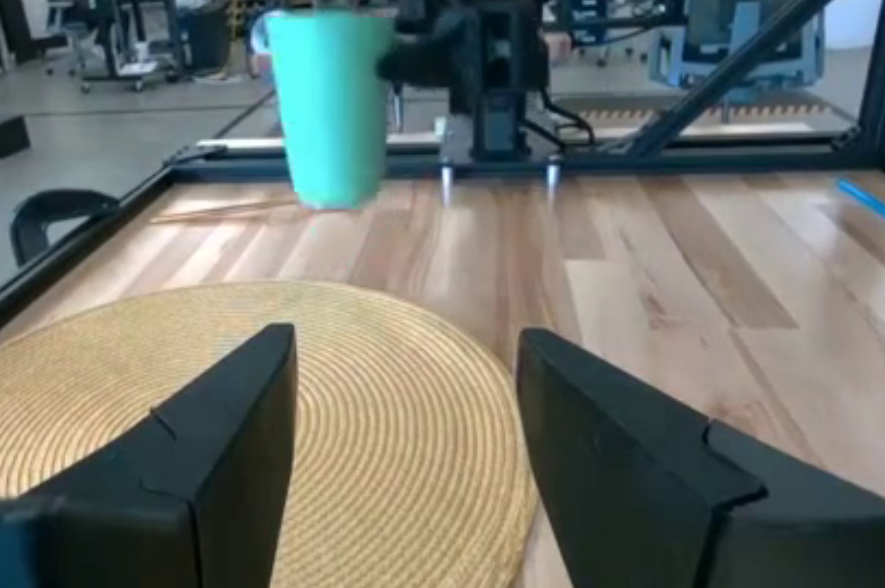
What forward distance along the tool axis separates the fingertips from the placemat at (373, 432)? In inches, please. 8.5 in more.
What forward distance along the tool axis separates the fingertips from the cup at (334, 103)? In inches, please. 13.6 in more.
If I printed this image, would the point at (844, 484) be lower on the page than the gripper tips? Yes.
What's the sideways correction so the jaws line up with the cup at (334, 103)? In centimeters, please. Roughly 2.5 cm left.
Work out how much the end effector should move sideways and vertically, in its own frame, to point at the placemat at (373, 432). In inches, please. The gripper should go 0.1 in left and 6.4 in down.
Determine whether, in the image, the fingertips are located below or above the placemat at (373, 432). The fingertips appear above the placemat at (373, 432) in the image.
